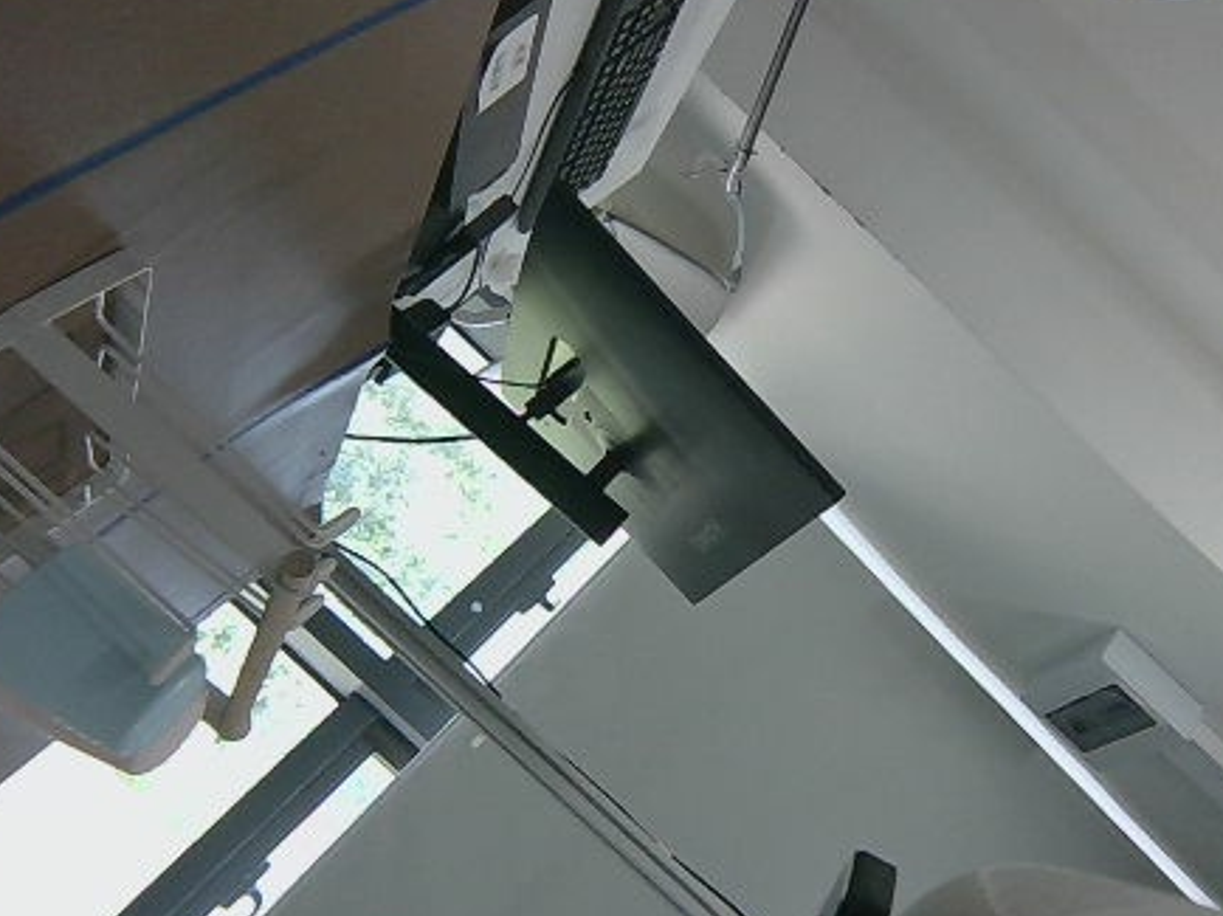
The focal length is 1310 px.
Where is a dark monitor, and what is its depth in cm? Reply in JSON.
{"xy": [635, 429], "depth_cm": 113.7}
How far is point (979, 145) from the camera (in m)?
2.492
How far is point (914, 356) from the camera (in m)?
2.475
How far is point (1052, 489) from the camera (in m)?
2.478
